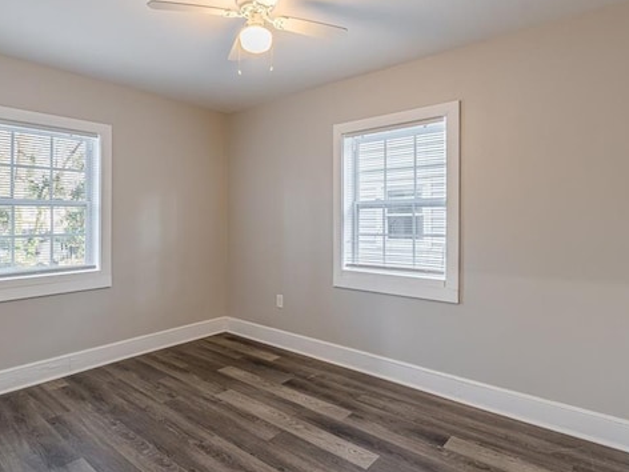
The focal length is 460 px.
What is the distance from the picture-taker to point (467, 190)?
320 cm

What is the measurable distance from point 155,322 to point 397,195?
8.33 ft

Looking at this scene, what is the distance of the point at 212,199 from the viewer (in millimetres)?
4788

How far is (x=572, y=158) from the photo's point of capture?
278 cm

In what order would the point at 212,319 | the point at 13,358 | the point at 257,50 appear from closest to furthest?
the point at 257,50
the point at 13,358
the point at 212,319

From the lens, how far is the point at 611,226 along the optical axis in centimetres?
267

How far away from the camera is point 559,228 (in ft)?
9.34

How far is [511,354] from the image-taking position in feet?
10.0

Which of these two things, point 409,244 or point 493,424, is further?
point 409,244

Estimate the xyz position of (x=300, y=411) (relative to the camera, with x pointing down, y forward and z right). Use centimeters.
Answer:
(116, 305, -9)

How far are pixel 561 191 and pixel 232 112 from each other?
10.7 ft

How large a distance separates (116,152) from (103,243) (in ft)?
2.61

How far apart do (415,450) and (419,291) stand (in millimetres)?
1157

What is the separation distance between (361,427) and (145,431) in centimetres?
132

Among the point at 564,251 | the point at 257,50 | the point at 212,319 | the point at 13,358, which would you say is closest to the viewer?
the point at 257,50

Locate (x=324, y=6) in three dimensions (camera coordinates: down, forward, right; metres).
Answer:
(-1.34, 2.63, 0.06)

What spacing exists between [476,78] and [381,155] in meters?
0.91

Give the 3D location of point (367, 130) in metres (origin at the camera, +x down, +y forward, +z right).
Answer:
(-0.86, 3.69, 0.42)

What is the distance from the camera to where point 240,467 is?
8.06 feet

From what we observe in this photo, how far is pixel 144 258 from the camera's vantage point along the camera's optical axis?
420 centimetres

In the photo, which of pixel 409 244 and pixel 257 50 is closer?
pixel 257 50

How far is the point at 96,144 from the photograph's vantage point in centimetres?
384

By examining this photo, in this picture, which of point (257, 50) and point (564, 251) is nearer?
point (257, 50)
